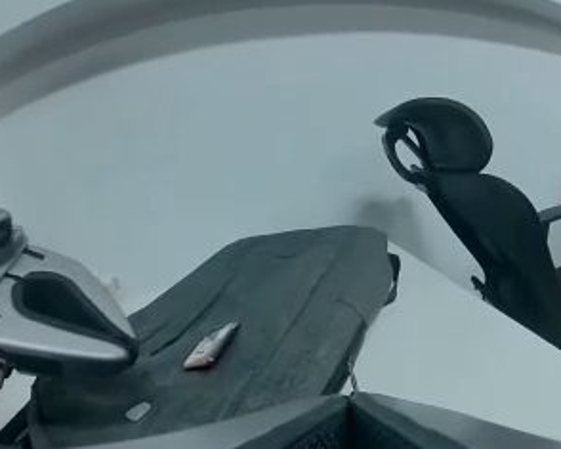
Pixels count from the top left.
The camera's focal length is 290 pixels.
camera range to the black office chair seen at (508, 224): 35 cm
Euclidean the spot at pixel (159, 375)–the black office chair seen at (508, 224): 51 cm
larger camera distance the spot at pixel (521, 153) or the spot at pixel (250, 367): the spot at pixel (521, 153)
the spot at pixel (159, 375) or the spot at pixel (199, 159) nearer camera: the spot at pixel (159, 375)
